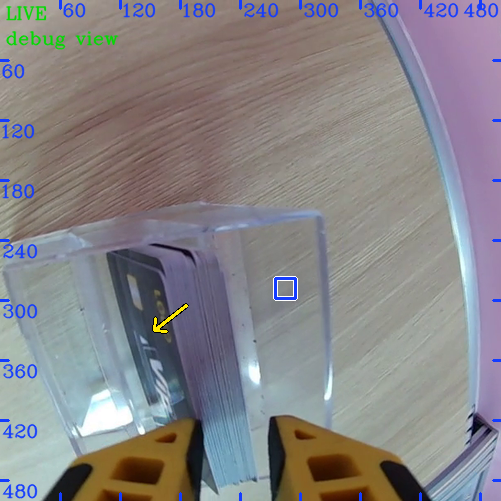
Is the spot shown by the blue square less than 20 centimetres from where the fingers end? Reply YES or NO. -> YES.
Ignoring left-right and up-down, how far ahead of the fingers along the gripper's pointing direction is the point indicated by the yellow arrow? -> Roughly 2.2 centimetres.
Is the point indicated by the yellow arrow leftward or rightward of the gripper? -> Left.
